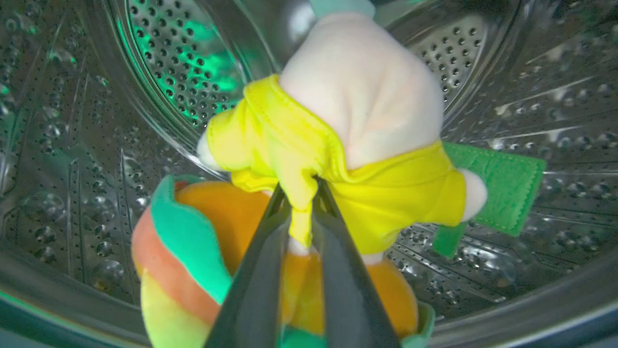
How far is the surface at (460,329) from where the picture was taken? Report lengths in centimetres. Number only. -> 14.5
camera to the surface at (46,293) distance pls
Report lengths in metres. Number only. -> 0.104
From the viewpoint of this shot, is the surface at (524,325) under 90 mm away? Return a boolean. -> false
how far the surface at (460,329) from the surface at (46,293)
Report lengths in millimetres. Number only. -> 230
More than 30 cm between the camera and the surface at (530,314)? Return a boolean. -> false
